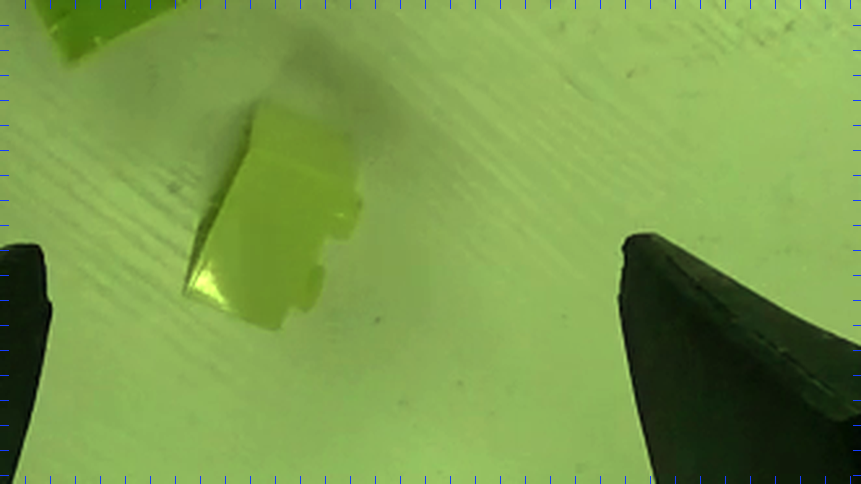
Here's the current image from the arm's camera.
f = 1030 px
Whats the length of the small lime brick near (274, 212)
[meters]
0.043m

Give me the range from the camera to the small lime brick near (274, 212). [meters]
0.184m

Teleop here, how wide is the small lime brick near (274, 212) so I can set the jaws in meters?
0.022m

